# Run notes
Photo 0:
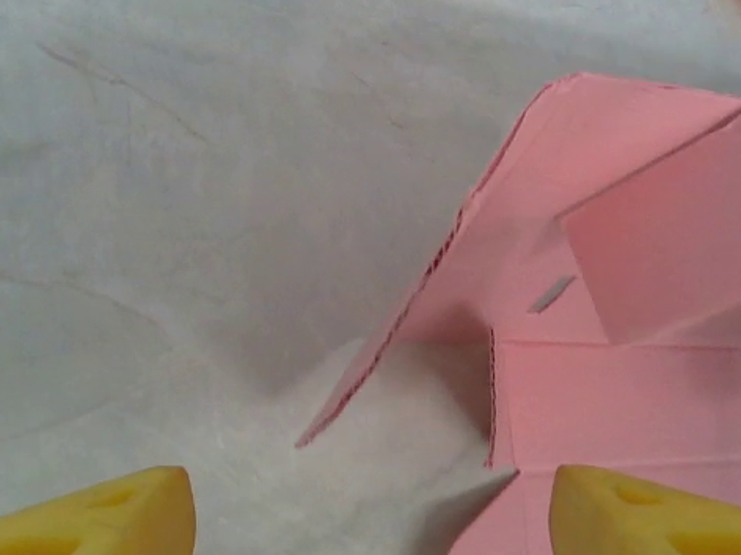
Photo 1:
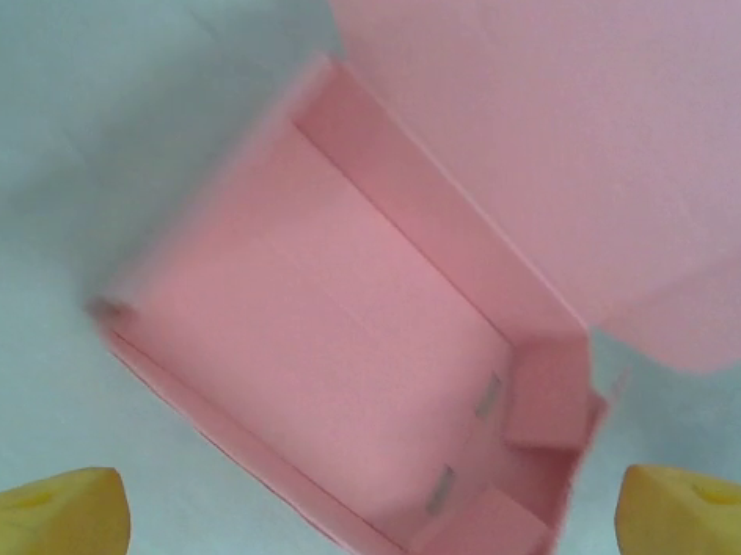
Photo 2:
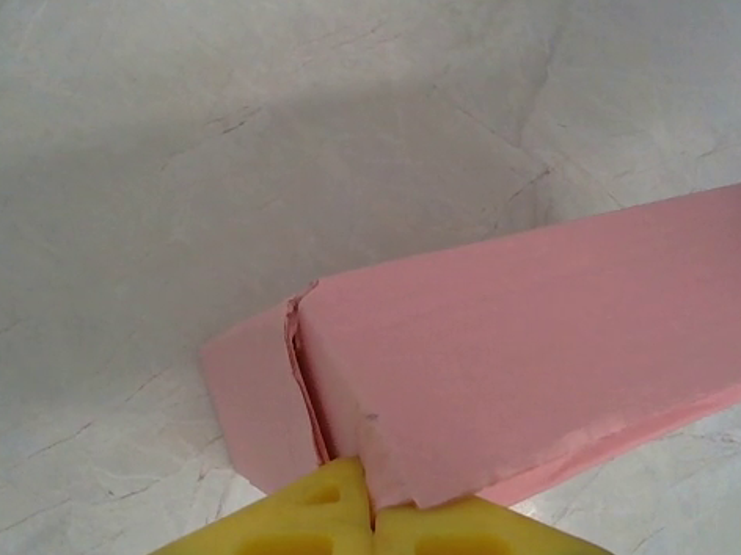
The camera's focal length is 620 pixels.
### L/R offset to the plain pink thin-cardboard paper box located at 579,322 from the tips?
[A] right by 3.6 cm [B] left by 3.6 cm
A

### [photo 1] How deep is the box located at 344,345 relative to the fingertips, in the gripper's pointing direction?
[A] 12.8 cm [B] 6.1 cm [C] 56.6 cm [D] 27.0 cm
A

